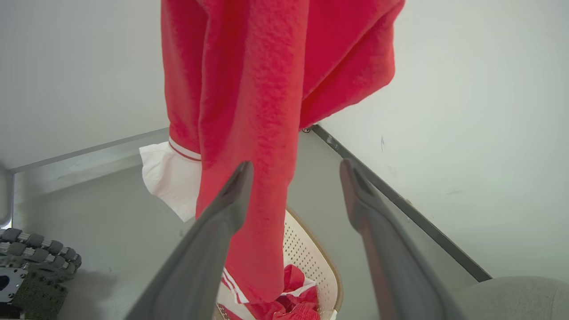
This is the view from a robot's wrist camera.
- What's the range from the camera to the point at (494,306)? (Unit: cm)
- Roughly 33.6cm from the viewpoint.
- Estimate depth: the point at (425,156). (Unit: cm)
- 67.1cm or so.
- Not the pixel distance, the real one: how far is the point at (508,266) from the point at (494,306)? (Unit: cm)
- Straight line: 38.8cm.
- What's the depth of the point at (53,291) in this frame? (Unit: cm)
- That's 39.2cm.
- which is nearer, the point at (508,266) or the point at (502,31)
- I'd say the point at (502,31).
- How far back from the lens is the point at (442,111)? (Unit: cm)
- Approximately 60.2cm.
